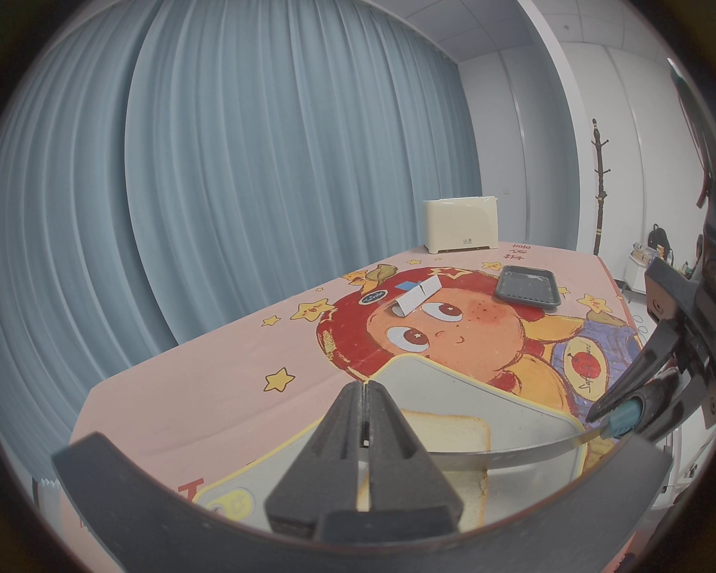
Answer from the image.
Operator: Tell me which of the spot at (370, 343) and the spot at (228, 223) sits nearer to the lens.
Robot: the spot at (370, 343)
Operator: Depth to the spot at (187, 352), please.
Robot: 265 mm
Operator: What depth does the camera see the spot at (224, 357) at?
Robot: 247 mm
